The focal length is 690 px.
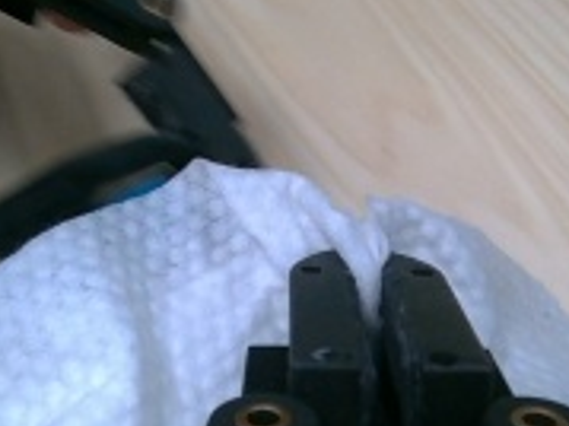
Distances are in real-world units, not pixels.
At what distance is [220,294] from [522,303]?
47mm

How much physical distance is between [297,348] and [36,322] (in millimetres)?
39

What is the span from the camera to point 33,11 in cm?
16.1

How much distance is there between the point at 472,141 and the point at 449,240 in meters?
0.084

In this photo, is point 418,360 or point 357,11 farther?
point 357,11

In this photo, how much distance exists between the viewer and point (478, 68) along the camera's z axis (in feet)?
0.653

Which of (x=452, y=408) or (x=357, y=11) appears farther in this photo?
(x=357, y=11)

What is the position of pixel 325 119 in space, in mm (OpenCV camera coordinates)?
(11, -25, 189)

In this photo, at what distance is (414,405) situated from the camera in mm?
71

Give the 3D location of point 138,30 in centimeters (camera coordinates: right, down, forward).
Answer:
(-2.9, -3.6, 13.9)

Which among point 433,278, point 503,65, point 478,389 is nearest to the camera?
point 478,389

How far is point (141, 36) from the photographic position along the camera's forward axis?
0.142 metres

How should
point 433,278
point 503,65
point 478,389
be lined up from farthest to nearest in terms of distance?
point 503,65
point 433,278
point 478,389

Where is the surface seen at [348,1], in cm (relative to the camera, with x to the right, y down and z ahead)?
(2.0, -6.5, 21.9)

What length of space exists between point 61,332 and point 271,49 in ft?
0.443

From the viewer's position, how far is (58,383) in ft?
0.293

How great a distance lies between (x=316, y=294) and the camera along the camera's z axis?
8.5 centimetres

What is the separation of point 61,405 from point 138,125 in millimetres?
113

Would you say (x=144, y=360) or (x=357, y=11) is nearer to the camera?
(x=144, y=360)

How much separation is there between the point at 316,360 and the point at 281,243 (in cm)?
2.6

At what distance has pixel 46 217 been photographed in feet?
0.414

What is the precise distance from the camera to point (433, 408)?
7.0cm

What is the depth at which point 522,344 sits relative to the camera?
9.8cm
